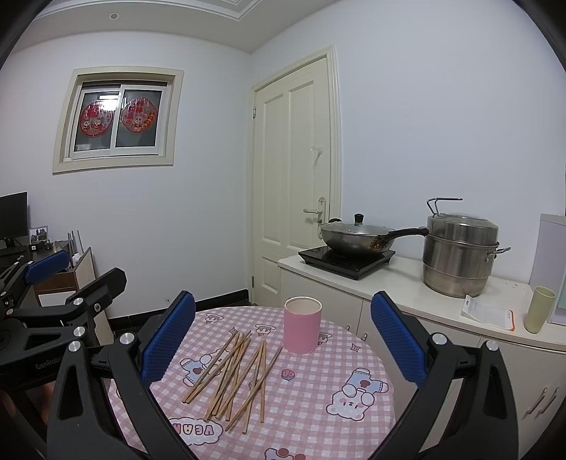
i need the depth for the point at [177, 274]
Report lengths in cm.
161.7 cm
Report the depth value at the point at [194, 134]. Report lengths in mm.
1540 mm
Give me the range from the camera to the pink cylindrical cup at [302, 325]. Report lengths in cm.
40.9 cm
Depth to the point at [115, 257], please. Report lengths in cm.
127.1 cm
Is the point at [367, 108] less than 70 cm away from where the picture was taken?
Nope
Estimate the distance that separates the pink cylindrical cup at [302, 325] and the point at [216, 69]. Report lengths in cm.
208.4 cm
